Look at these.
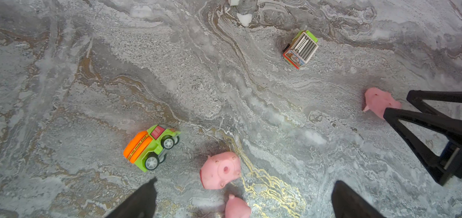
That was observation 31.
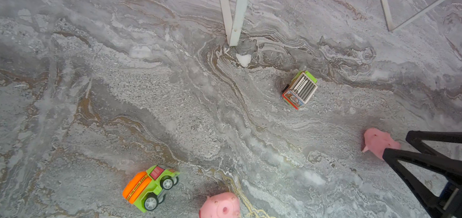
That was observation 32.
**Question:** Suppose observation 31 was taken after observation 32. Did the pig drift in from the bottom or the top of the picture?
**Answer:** The bottom.

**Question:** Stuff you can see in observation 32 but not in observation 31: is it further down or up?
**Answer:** Up.

